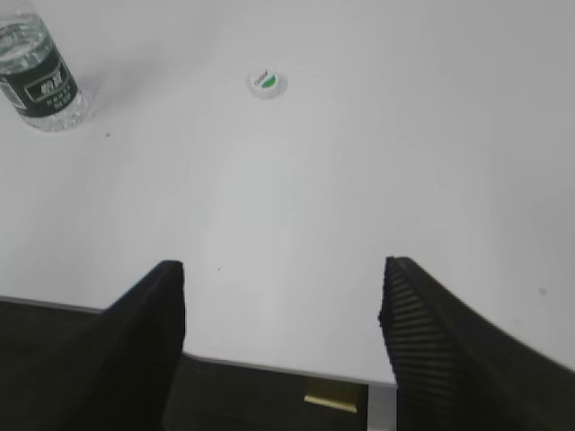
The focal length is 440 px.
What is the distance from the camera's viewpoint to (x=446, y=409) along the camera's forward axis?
0.264 feet

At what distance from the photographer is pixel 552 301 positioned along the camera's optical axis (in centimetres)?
32.3

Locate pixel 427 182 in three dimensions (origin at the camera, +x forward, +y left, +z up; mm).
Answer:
(367, -114, 13)

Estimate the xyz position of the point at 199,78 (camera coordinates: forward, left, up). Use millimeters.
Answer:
(407, 83, 111)

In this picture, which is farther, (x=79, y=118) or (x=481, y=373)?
(x=79, y=118)

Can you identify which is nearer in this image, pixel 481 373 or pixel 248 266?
pixel 481 373

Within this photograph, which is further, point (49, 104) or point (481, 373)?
point (49, 104)

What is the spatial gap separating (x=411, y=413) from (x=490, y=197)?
0.298 m

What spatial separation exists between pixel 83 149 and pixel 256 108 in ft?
0.498

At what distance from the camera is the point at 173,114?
391mm

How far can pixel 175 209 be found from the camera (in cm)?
35.7

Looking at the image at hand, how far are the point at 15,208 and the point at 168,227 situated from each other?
0.118 meters

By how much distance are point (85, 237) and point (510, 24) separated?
0.436m

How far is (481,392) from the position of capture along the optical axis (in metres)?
0.067

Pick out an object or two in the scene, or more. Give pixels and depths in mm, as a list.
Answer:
- cap [267, 85]: 405 mm
- bottle [40, 85]: 356 mm

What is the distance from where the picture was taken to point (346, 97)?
1.321ft

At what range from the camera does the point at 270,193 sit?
36.4 cm

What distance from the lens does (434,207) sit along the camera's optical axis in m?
0.358
